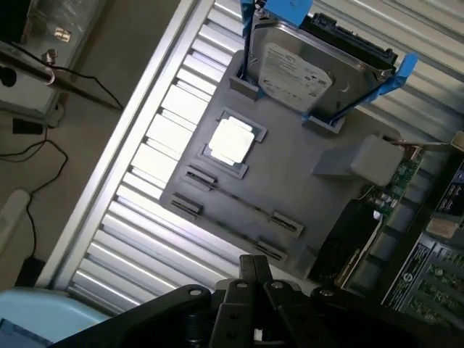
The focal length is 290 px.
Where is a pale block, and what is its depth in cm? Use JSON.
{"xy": [373, 161], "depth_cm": 19.4}
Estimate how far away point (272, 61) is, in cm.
23.9
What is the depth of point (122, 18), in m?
1.158
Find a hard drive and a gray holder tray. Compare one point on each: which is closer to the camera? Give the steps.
Hard drive: pixel (301, 69), depth ≈ 22.6 cm
Gray holder tray: pixel (290, 167), depth ≈ 33.2 cm
Comparison: 22.6 < 33.2
Closer: hard drive
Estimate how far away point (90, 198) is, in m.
0.346
